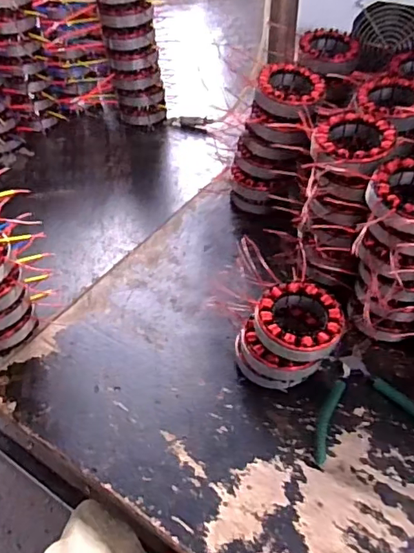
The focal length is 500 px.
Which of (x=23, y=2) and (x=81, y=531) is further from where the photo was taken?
(x=23, y=2)

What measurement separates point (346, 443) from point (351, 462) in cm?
2.1

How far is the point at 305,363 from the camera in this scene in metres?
0.49

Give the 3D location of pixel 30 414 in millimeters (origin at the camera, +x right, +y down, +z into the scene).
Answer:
(-190, 150, 522)

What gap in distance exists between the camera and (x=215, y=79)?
103.9 centimetres

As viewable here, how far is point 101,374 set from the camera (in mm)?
555

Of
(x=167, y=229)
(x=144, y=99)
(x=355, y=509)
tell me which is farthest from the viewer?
(x=144, y=99)

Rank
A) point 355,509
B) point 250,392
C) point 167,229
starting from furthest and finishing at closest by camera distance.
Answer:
1. point 167,229
2. point 250,392
3. point 355,509

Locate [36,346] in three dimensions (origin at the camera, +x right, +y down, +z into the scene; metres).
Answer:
(-0.201, 0.084, 0.579)

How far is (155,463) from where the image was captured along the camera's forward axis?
0.48 m

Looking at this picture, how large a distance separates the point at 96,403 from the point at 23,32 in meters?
0.61

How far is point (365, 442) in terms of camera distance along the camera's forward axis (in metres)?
0.50

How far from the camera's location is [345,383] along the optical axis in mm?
534

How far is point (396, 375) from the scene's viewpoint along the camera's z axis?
55.5cm

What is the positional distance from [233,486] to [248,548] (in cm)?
5.7

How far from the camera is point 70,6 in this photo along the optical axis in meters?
0.82

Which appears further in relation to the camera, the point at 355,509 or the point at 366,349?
the point at 366,349

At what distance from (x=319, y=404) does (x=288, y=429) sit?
47 mm

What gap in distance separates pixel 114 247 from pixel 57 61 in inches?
15.32

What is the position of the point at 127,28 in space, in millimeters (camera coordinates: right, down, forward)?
(-124, -385, 803)

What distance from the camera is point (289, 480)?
466 mm

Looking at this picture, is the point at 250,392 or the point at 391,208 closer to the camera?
the point at 391,208

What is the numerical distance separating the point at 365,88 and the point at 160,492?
1.691ft
